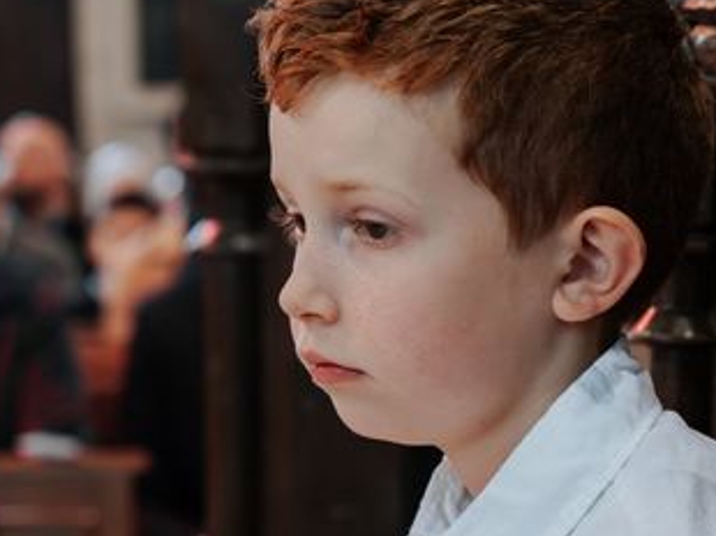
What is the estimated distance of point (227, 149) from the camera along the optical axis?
8.13 feet

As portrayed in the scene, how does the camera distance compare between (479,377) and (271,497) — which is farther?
(271,497)

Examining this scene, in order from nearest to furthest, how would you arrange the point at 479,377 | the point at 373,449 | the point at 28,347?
the point at 479,377, the point at 373,449, the point at 28,347

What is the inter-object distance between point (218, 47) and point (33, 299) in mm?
3726

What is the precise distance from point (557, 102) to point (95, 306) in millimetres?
7323

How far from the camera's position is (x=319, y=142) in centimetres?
147

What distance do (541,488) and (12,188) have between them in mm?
9190

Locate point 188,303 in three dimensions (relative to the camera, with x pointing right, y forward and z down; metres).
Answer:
(-0.43, 5.86, 0.09)

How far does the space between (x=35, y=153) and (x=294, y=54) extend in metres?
9.02

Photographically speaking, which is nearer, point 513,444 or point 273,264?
point 513,444

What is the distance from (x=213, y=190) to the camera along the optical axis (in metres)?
2.48

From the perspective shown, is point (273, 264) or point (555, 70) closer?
point (555, 70)

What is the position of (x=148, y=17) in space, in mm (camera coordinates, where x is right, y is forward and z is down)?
(-1320, 14562, -1582)

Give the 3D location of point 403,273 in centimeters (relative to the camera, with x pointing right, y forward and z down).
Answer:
(3, 144, 0)

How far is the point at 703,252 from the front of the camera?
5.38ft

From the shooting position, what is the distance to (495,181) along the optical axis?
1.47m

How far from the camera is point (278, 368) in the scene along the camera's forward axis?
243cm

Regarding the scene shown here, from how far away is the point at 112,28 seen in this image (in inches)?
577

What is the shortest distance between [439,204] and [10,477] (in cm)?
388

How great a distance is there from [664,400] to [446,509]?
0.23 meters

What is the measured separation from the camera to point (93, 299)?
29.2 ft

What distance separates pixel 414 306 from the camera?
4.71ft

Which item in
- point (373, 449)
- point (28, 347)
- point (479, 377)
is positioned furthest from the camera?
point (28, 347)
